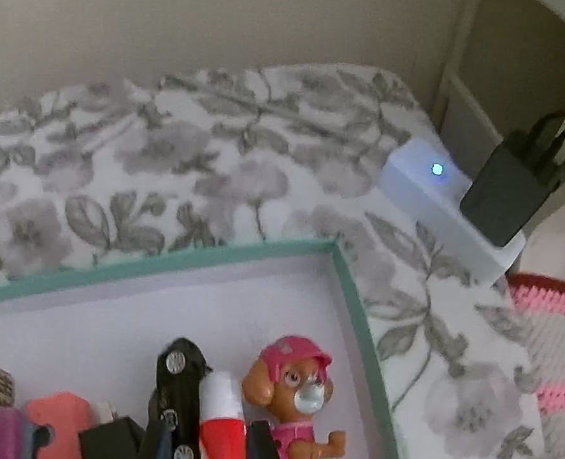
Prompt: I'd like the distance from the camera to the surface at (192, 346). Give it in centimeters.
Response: 18.2 cm

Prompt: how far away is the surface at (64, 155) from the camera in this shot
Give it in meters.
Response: 0.296 m

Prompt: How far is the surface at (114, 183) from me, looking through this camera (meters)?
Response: 0.277 m

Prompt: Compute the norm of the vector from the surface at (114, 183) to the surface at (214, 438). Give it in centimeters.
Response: 21.0 cm

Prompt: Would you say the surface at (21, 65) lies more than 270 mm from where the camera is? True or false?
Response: true

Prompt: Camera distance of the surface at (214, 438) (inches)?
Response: 5.4 in

